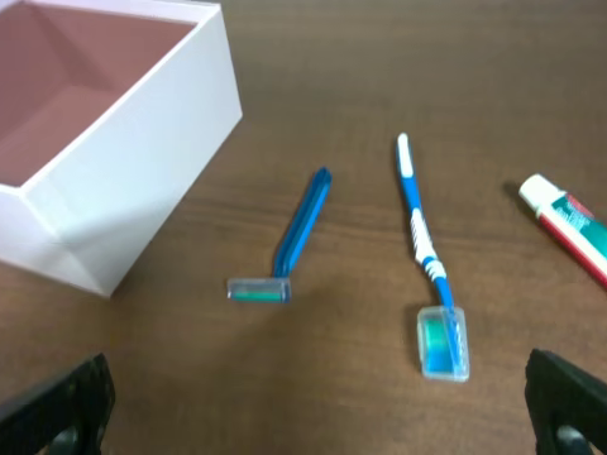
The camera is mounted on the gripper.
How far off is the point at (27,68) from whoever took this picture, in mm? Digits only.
362
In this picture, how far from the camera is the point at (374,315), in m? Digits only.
0.232
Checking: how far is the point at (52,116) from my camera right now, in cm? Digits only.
37.4
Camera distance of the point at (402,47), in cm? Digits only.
42.2
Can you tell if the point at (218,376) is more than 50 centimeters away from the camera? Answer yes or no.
No.
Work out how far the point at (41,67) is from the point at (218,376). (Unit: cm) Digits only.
33.6
